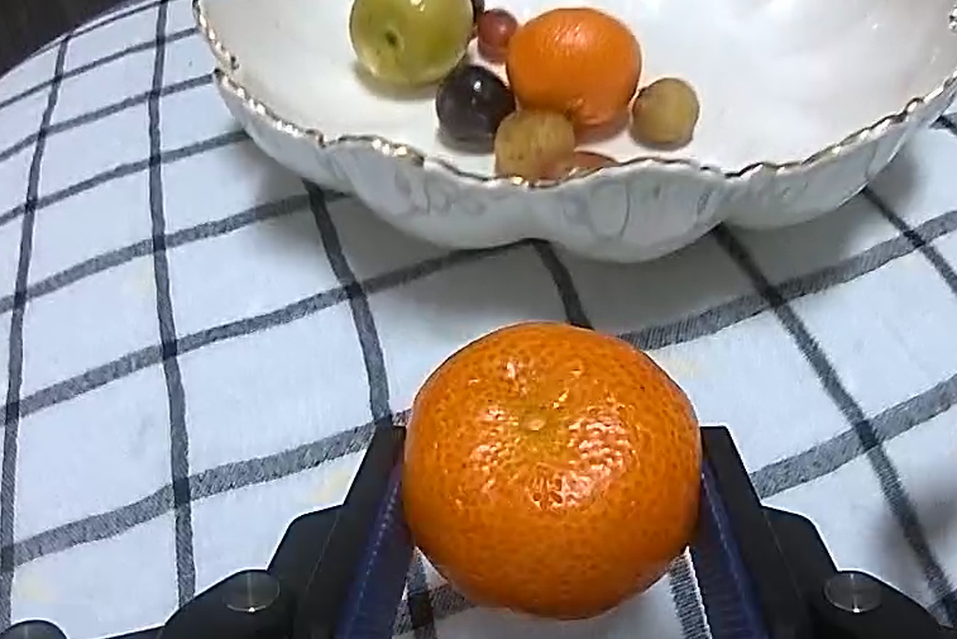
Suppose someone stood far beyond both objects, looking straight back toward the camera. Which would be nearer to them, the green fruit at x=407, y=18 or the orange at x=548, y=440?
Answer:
the green fruit
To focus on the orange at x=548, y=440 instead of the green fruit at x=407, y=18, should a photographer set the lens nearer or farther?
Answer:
nearer
